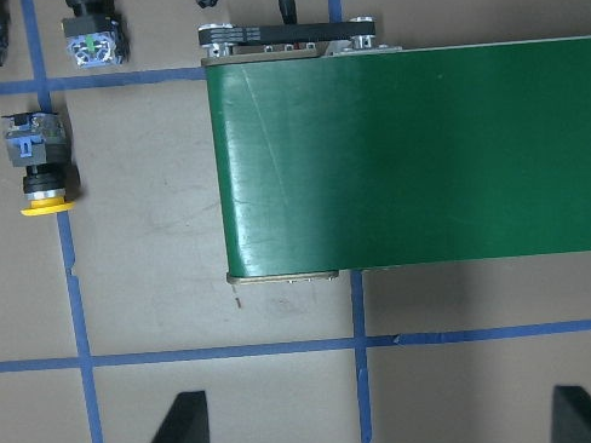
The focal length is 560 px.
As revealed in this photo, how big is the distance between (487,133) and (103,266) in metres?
0.33

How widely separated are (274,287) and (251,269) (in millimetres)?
84

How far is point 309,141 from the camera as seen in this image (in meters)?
0.39

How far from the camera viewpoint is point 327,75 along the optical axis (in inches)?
14.81

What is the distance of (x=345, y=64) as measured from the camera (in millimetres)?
374

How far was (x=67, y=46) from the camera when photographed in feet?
1.49

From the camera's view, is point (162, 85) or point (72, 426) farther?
point (72, 426)

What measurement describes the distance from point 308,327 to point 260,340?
0.141 feet

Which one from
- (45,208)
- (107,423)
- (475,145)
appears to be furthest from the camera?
(107,423)

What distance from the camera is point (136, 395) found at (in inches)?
20.22

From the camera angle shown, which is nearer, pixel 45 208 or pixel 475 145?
pixel 475 145

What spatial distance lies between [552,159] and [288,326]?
255mm

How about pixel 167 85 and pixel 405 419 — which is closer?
pixel 167 85

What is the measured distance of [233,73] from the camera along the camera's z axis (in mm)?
379

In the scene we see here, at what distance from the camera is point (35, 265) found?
0.49 m

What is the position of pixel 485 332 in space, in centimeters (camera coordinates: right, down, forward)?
(16.5, 9.7, 48.5)

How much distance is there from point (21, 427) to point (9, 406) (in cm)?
2.3

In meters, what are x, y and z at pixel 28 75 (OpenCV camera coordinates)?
(-0.214, -0.118, 0.461)

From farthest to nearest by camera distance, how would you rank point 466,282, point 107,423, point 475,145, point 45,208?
point 107,423, point 466,282, point 45,208, point 475,145

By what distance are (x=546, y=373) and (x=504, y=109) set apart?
0.25 meters

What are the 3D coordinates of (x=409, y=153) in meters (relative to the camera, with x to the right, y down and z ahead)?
(0.079, -0.048, 0.385)

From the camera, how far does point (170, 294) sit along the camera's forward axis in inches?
19.37

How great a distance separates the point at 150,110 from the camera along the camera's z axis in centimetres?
46.0
